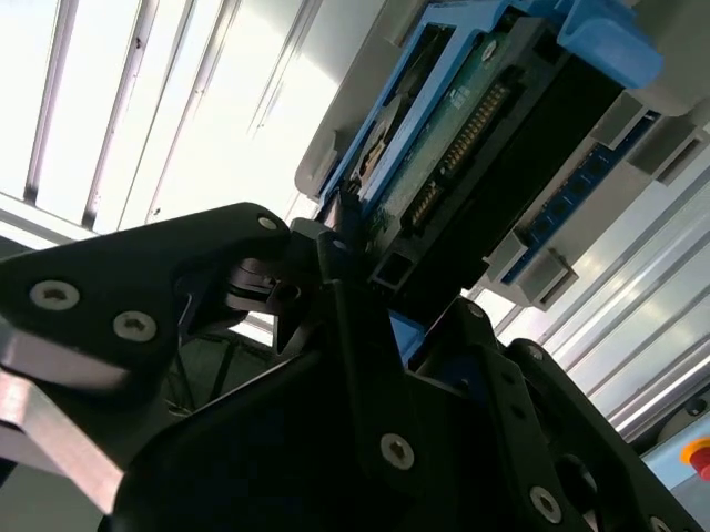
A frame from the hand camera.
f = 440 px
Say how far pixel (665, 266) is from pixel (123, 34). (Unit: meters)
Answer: 0.405 meters
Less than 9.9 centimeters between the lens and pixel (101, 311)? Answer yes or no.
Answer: yes
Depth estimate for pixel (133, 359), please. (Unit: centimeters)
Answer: 6.2 centimeters
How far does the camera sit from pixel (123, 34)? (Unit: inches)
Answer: 10.0 inches
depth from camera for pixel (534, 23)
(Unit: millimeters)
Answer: 92 millimeters
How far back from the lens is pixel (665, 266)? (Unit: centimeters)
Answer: 33.4 centimeters
